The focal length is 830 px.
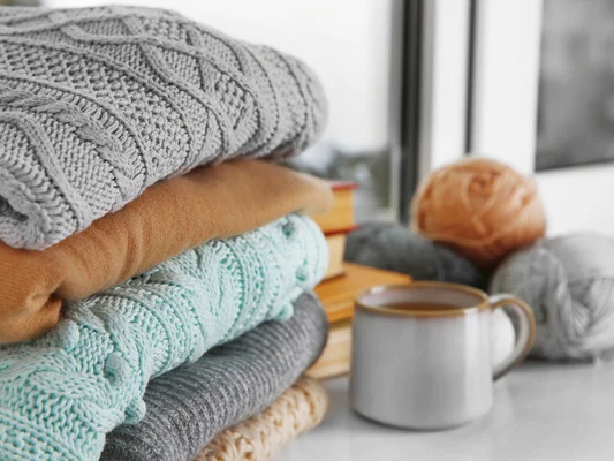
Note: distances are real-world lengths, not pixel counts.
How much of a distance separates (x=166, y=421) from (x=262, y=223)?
0.37 ft

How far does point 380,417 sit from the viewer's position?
1.55ft

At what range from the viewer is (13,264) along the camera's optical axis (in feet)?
0.96

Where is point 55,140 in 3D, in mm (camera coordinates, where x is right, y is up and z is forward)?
(-91, 33, 301)

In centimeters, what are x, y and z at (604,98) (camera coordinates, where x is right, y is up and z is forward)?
(36, 16, 100)

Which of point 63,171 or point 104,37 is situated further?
point 104,37

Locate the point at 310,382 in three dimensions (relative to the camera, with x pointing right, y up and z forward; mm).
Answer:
(2, -88, 483)

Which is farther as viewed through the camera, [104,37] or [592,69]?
[592,69]

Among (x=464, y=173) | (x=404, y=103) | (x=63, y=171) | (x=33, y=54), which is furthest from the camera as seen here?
(x=404, y=103)

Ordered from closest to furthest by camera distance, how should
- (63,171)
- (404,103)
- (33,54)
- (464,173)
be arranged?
1. (63,171)
2. (33,54)
3. (464,173)
4. (404,103)

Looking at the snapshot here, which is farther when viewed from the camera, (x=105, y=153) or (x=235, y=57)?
(x=235, y=57)

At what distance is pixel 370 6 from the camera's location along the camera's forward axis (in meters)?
0.84

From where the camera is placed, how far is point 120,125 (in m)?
0.32

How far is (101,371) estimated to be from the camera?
0.32 metres

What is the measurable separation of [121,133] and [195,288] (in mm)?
80

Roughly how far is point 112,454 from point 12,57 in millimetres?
168

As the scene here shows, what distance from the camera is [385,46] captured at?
2.82 ft

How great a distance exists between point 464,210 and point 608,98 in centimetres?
45

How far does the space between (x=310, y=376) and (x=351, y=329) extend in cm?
4

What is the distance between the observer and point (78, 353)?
0.31 m

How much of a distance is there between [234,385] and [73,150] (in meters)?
0.14

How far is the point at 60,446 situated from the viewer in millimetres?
293

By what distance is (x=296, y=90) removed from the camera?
42cm
